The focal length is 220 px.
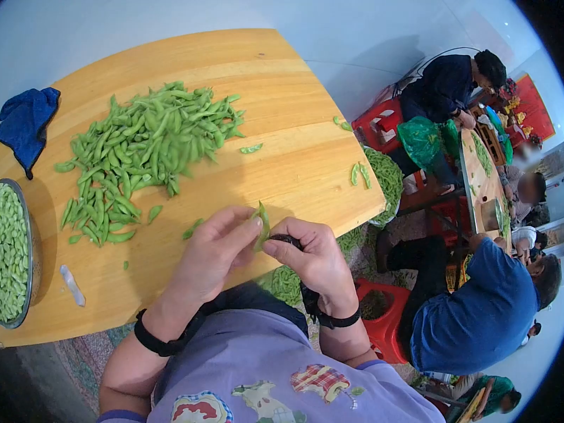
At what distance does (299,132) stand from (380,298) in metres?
1.221

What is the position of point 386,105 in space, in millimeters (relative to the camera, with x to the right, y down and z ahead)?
(734, -718, 1237)

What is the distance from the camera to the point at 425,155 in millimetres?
956

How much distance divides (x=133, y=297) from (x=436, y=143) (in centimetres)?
139.6

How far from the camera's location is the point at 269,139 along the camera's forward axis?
14.41 inches

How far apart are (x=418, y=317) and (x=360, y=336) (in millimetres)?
539

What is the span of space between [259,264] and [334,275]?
13.4 centimetres

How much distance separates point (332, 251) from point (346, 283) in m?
0.043

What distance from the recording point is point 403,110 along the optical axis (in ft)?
3.737

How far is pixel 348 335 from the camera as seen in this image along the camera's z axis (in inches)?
10.66

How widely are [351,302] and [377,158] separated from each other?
3.303 ft

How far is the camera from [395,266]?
4.419 ft

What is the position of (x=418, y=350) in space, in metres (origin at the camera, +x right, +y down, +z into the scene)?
(0.524, 0.504, 0.555)

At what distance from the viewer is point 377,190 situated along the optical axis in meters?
0.427

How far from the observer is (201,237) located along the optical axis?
212 millimetres

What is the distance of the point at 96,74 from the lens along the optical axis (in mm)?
268

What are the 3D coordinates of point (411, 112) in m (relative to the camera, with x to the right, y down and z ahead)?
(0.857, -0.625, 1.109)

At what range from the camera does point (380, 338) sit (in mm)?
724
